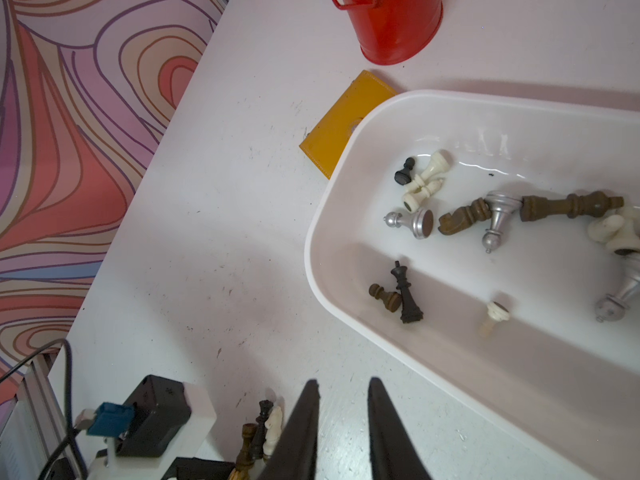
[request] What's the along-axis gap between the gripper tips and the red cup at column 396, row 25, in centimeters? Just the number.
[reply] 26.6
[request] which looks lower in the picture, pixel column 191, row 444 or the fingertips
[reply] pixel column 191, row 444
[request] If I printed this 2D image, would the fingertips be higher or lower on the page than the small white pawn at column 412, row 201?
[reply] lower
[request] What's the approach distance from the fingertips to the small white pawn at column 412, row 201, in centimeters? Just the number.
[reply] 16.4
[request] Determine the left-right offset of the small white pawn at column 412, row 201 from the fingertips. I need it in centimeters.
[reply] right by 5.8
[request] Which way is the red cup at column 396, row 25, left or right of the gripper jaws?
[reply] right
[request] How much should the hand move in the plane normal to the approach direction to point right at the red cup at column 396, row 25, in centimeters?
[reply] right by 5.0 and up by 14.6
